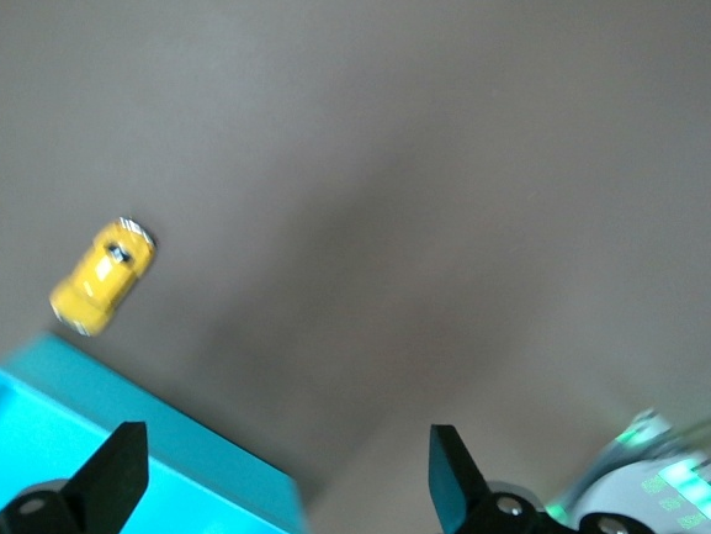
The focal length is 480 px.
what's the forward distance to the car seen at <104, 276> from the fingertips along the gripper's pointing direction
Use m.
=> Something like 0.195 m.
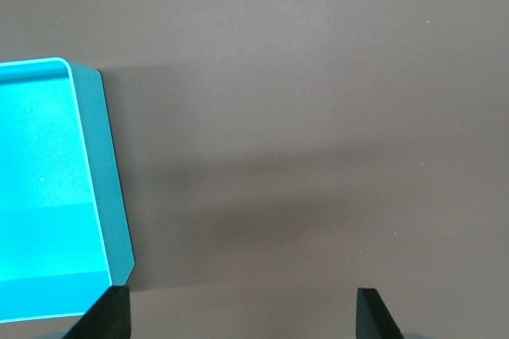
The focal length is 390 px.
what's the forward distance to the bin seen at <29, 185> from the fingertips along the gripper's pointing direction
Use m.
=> Something like 0.328 m.
